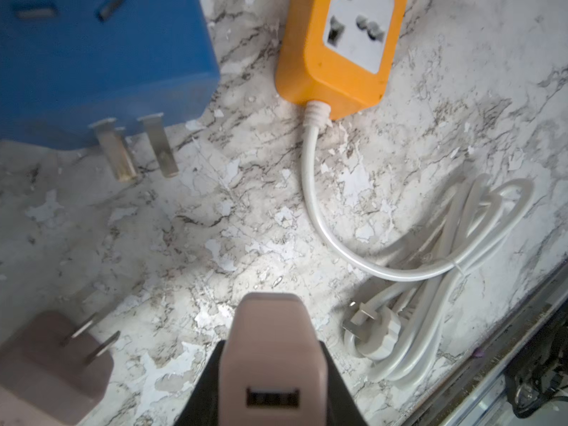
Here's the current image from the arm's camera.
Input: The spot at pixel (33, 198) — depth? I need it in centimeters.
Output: 9 cm.
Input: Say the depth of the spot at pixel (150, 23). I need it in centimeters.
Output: 6 cm.
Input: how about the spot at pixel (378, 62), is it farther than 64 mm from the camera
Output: Yes.
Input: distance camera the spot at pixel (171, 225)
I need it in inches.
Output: 5 in.
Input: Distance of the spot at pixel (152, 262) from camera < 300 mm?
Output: Yes.
